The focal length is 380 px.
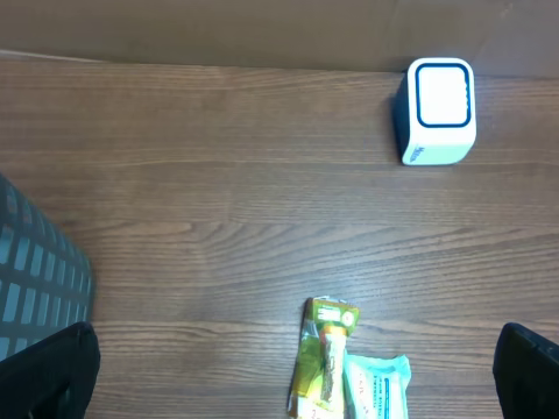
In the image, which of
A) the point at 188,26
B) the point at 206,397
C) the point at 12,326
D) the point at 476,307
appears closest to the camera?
the point at 12,326

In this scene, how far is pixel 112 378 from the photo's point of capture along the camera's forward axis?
42.3 cm

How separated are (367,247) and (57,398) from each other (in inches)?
17.35

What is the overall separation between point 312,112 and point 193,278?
289mm

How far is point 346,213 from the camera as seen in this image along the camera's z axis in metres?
0.501

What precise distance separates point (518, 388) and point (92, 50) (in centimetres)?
67.1

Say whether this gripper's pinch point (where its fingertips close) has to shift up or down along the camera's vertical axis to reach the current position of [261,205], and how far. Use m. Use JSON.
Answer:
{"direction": "up", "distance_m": 0.039}

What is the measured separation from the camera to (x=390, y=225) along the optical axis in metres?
0.497

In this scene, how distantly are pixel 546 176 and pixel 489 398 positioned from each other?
0.567 meters

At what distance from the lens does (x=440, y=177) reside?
20.62 inches

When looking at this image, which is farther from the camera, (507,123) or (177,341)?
(507,123)

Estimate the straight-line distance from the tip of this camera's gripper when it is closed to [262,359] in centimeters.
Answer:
36.8

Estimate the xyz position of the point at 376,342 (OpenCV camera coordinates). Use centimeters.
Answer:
(11.6, 15.9, 44.5)

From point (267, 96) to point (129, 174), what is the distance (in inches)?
8.86

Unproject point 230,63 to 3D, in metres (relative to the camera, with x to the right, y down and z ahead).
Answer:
(-0.077, -0.228, 0.593)

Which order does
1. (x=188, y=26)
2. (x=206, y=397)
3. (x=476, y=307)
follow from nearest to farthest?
1. (x=206, y=397)
2. (x=476, y=307)
3. (x=188, y=26)

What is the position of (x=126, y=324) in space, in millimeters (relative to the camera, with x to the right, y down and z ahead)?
(-179, 134, 445)

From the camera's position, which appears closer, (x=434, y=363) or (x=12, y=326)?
(x=12, y=326)

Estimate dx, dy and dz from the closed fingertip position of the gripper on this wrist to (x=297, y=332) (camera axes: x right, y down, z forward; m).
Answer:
(0.019, 0.111, 0.351)

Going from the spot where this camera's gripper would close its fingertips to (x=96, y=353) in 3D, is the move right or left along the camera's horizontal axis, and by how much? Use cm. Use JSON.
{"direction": "left", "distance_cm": 4.4}

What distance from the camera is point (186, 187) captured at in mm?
509

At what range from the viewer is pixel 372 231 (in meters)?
0.494

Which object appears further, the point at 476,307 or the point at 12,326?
the point at 476,307

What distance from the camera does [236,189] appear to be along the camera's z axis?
51.0cm

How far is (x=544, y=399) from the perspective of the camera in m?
0.066

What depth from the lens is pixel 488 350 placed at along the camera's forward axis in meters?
0.084
